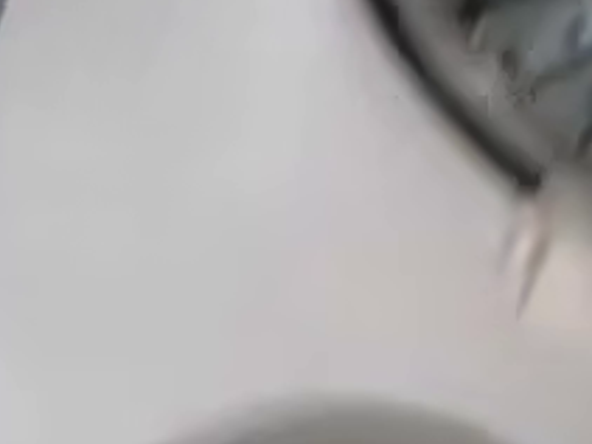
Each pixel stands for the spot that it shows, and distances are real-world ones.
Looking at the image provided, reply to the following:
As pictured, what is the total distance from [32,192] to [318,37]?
15.4 centimetres

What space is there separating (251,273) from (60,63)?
0.437 feet

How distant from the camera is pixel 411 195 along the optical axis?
17.96 inches

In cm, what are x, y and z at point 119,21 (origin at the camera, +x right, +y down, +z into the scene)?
(-8.2, -9.4, 45.9)

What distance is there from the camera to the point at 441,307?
45.4cm

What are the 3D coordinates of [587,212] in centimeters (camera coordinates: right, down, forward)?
(8.7, -0.3, 27.1)

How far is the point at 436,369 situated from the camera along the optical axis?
45.2 cm

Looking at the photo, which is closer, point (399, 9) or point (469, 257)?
point (399, 9)

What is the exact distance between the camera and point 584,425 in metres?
0.45

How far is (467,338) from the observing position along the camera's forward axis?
0.45 meters

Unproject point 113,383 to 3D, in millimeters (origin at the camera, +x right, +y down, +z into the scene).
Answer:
(-85, 77, 451)

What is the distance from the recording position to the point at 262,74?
1.505 feet

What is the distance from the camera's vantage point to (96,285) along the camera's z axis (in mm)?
453

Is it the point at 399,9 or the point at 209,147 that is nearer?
the point at 399,9

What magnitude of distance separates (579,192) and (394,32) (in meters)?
0.08

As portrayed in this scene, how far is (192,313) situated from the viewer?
1.487 ft

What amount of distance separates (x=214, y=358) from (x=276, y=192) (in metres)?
0.09

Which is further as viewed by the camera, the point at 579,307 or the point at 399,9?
the point at 579,307

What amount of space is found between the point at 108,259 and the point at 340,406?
13.1 centimetres

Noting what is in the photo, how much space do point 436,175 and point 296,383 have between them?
0.12 metres

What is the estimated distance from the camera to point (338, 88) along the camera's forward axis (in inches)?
18.06
